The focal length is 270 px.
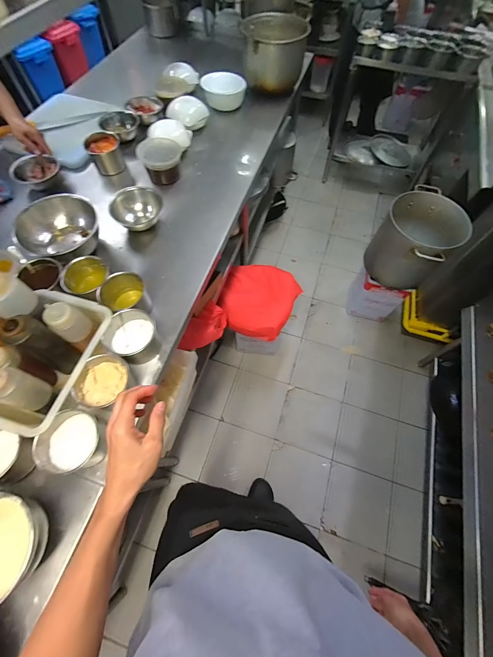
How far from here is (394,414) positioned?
1474mm

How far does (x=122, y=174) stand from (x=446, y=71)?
1.87 m

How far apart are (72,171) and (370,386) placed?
170.7 cm

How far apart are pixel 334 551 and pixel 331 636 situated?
4.198 ft

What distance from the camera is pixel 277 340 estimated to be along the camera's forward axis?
65.21 inches

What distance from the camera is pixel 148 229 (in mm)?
918

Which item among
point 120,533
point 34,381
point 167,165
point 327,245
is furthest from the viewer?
point 327,245

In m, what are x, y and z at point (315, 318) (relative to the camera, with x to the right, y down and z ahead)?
(0.433, -0.066, 1.733)

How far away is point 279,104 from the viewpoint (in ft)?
4.36

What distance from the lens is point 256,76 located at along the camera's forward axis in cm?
123.0

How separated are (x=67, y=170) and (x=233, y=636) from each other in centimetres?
130.1

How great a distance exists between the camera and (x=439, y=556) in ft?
3.62

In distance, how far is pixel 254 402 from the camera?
152.1cm

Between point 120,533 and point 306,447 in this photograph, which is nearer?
point 120,533

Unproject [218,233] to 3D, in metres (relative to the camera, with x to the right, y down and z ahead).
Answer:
(-0.096, -0.332, 0.954)

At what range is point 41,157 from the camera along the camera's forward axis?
0.97 m

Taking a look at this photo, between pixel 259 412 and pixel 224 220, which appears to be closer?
pixel 224 220

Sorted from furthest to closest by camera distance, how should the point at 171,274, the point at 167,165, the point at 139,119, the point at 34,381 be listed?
1. the point at 139,119
2. the point at 167,165
3. the point at 171,274
4. the point at 34,381

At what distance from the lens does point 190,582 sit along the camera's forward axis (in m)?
0.34

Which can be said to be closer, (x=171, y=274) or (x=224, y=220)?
(x=171, y=274)

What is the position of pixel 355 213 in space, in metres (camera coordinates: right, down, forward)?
(0.845, -0.894, 2.126)

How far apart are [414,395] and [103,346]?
1.57 m

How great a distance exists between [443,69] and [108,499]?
2387mm
